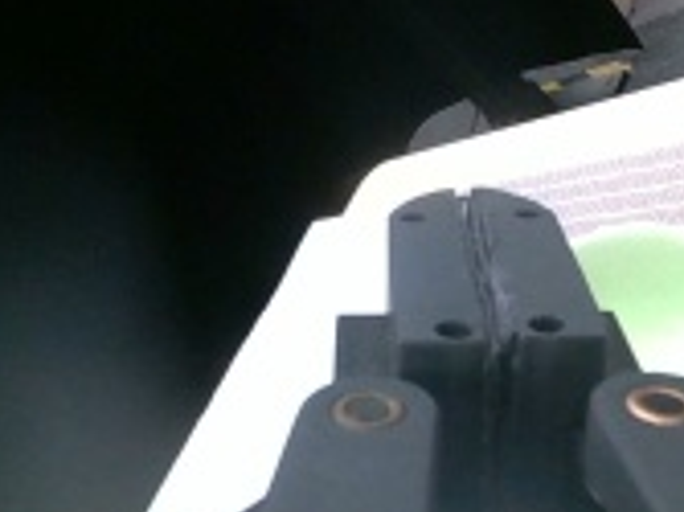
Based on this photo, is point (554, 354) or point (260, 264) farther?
point (260, 264)

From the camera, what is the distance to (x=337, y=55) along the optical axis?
171.4cm

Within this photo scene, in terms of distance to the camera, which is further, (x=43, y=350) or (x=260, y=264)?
(x=260, y=264)

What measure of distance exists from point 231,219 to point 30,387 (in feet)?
1.411

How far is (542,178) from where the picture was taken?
1.551 feet

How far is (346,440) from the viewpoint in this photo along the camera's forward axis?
6.7 centimetres

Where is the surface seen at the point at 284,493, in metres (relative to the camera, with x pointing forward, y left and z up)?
(0.062, 0.004, -0.016)

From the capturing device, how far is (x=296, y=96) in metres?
1.655

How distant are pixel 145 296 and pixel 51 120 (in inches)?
12.10

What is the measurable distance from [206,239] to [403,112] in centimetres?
52.2

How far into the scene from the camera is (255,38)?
160.8 cm

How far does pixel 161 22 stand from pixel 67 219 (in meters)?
0.379

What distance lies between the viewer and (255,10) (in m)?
1.614

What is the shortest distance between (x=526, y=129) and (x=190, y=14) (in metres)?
1.130

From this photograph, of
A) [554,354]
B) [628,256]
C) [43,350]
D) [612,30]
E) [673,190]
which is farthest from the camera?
[612,30]

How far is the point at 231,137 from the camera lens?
1.562m

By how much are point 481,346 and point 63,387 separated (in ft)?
4.370

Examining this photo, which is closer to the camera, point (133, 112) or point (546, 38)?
point (133, 112)

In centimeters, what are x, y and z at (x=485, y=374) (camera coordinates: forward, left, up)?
(8.3, -1.3, -1.1)

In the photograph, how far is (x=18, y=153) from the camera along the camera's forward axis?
1.331m

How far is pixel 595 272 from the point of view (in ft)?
0.988

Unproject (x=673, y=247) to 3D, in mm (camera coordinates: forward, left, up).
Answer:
(268, -102, 3)

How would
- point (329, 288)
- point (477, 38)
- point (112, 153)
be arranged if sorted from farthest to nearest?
point (477, 38) > point (112, 153) > point (329, 288)
